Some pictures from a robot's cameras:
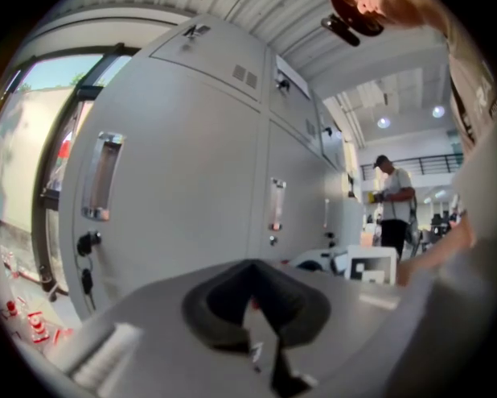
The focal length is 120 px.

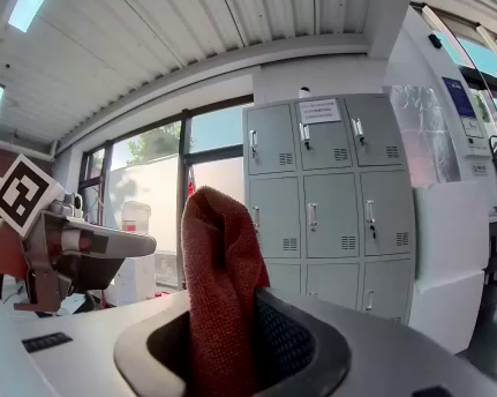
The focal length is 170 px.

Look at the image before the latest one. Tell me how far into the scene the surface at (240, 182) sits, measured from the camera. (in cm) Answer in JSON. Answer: {"value_cm": 20.4}
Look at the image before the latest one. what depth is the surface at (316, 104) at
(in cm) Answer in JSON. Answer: {"value_cm": 46.9}
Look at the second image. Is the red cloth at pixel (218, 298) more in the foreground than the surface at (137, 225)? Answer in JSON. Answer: {"value": true}
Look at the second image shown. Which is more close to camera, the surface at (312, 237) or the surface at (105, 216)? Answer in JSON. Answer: {"value": "surface at (312, 237)"}
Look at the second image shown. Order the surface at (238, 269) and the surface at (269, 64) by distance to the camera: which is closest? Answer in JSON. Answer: {"value": "surface at (238, 269)"}
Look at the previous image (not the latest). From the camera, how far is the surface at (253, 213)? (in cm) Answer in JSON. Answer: {"value_cm": 21.7}
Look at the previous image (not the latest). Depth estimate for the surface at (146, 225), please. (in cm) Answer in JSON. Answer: {"value_cm": 12.4}
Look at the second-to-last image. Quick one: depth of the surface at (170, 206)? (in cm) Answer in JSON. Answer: {"value_cm": 14.2}
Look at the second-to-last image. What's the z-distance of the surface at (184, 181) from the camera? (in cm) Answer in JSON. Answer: {"value_cm": 15.4}
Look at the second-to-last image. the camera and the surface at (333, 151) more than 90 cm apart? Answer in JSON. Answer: {"value": false}
